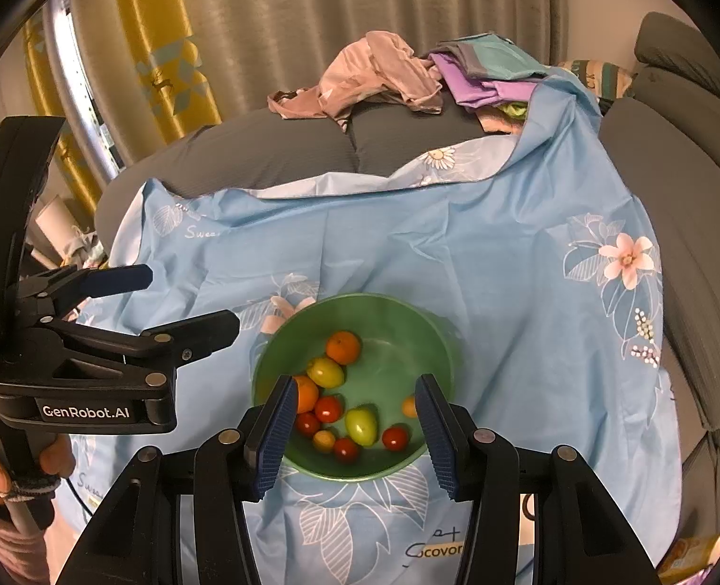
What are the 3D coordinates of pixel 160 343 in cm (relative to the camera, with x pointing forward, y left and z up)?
(8.6, 7.2, -1.8)

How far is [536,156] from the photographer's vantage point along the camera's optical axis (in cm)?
44.0

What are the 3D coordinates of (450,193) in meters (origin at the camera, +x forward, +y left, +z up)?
(0.497, -0.166, 0.183)

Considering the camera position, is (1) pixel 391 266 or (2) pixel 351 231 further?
(2) pixel 351 231

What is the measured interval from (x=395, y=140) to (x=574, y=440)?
0.59 meters

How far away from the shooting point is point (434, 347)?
0.973 ft

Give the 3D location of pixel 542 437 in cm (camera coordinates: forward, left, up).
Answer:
(26.6, -21.8, -17.0)

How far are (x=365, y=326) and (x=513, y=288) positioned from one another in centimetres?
23.9

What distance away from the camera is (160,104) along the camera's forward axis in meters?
0.68

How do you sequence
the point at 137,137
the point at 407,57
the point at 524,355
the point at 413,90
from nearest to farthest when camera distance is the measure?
the point at 524,355 → the point at 407,57 → the point at 413,90 → the point at 137,137

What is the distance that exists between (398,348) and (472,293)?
14.9 cm

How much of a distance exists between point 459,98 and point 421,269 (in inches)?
13.56

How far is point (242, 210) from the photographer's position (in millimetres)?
574

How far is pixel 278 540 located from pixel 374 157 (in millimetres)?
643

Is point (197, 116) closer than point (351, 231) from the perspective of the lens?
No

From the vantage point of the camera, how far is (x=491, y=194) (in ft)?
1.60

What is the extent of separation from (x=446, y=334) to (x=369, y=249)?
0.20 m

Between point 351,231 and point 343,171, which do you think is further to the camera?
point 343,171

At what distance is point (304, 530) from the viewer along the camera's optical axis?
9.11 inches

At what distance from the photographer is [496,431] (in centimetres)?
28.1

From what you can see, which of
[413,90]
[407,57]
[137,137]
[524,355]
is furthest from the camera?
[137,137]

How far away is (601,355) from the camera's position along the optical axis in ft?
0.99

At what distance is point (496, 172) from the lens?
1.531 feet
